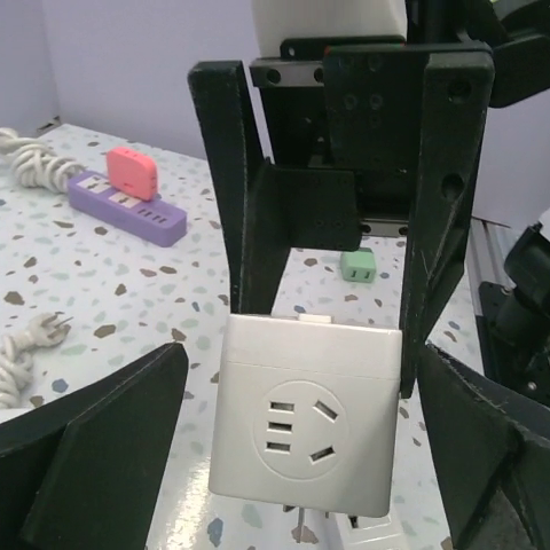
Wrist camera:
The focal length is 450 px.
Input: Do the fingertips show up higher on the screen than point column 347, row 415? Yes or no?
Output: yes
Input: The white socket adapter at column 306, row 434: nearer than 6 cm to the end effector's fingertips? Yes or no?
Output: yes
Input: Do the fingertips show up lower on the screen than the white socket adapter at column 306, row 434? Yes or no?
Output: no
